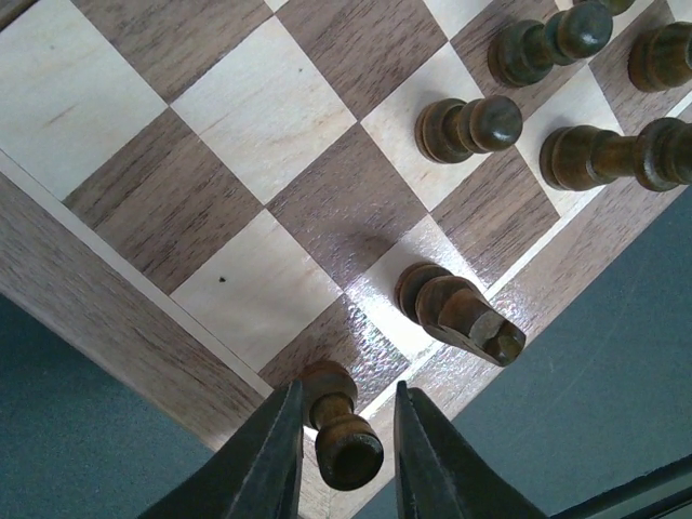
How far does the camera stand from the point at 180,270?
0.322 feet

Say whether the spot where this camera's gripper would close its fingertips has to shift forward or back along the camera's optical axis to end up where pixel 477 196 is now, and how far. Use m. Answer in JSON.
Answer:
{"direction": "forward", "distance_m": 0.019}

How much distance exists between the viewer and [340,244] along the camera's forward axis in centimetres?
10.7

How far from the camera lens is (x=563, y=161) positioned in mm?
111

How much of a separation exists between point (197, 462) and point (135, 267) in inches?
2.90

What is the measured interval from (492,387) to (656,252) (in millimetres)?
86

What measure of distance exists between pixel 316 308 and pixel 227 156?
0.140ft

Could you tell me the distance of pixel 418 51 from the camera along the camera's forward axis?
0.336 feet

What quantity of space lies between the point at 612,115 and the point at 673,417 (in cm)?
15.0

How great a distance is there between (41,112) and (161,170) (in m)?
0.025

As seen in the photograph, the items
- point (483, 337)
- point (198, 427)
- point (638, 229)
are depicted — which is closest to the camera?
point (483, 337)

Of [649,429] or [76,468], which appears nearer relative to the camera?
[76,468]

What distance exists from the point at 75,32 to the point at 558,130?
4.61 inches

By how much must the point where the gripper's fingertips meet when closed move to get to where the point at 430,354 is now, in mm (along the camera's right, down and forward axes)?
(23, -7, 25)

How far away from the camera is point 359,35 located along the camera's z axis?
9.8 cm

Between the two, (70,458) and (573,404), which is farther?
(573,404)

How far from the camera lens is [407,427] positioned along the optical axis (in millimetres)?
75

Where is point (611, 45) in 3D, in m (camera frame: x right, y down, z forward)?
(0.073, -0.060, 0.116)

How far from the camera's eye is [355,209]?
106 mm

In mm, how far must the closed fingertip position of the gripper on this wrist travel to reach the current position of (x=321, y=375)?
14

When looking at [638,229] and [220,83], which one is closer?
[220,83]

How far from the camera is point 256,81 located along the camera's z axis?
0.309 ft

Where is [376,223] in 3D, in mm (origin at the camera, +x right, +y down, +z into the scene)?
(8, -10, 109)

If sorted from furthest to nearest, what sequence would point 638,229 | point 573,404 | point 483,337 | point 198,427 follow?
point 573,404
point 638,229
point 198,427
point 483,337

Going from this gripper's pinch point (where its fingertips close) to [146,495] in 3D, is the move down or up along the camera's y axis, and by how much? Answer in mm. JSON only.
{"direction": "down", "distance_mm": 40}

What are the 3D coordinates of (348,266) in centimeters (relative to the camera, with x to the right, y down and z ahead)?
(0.0, 0.1, 10.9)

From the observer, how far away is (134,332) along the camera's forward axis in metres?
0.098
